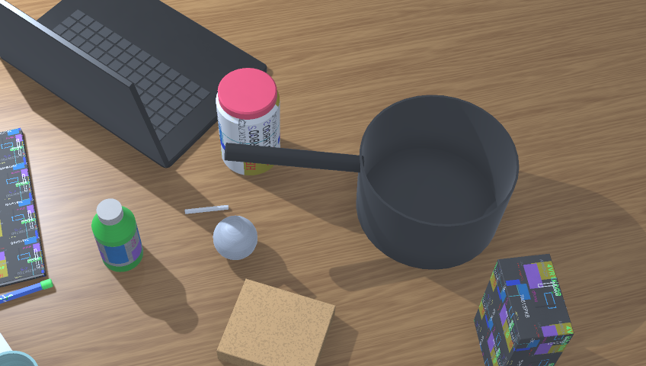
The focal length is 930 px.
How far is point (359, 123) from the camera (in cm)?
133.0
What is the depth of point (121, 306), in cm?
116.1
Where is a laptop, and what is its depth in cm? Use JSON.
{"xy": [139, 51], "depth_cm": 137.4}
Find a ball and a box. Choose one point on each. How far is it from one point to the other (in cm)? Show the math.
Ball: pixel (235, 237), depth ≈ 115.9 cm
Box: pixel (275, 328), depth ≈ 112.2 cm
Offset across the image ≈ 11.9 cm
Depth offset = 115.9 − 112.2 = 3.7 cm
Total distance = √(offset across the image² + depth offset²) = √(11.9² + 3.7²) = 12.5 cm
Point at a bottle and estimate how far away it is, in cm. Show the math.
Pixel: (116, 235)
Edges: (96, 240), (137, 229)
Apparent span = √((137 − 96)² + (240 − 229)²) = 42 px
Physical span ≈ 5.1 cm
Distance from the camera = focal length × physical span ÷ apparent span = 930 × 5.1 ÷ 42 = 112.9 cm
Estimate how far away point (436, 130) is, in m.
1.271
